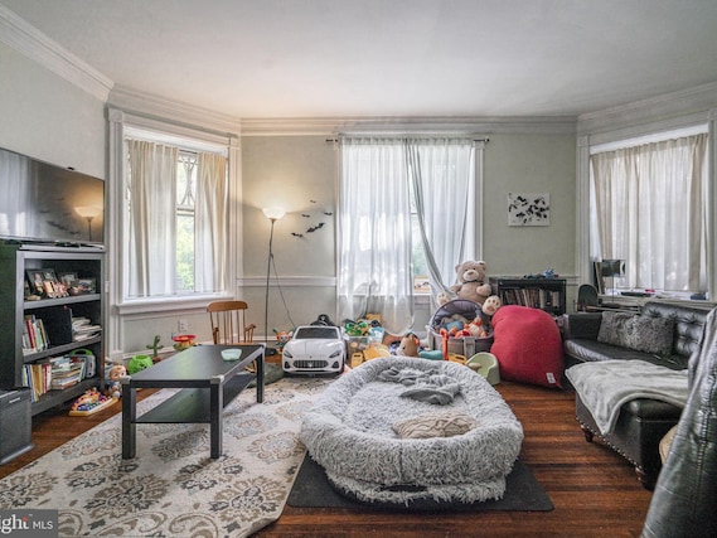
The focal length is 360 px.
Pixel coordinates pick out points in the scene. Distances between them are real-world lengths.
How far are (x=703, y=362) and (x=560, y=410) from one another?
2.41 m

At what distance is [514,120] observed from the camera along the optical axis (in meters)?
4.22

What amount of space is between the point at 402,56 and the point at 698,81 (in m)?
2.97

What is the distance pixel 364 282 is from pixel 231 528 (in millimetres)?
3089

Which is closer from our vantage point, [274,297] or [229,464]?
[229,464]

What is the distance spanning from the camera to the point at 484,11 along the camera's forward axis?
2.45 metres

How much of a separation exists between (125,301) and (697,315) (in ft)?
16.5

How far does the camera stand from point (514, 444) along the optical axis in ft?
5.63

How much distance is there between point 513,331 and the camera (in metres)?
3.18

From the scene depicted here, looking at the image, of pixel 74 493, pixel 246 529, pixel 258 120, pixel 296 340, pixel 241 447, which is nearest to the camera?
pixel 246 529

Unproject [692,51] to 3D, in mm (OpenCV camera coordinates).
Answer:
(2785, -1817, 2841)

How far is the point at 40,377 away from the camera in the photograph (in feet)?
8.47

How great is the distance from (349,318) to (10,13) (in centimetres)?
379

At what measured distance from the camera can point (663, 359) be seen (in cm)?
247

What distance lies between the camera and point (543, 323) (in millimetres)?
3118

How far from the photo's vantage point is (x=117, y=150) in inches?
148

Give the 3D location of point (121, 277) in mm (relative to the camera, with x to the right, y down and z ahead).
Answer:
(-2412, 90, 3754)

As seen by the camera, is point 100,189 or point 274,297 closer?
point 100,189

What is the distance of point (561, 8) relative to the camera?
2.38 metres

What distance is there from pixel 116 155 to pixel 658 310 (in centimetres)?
526

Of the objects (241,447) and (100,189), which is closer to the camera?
(241,447)

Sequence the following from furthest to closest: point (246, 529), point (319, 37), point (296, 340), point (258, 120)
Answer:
point (258, 120) > point (296, 340) > point (319, 37) > point (246, 529)

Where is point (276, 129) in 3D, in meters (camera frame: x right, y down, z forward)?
(-0.99, -1.71, 4.41)
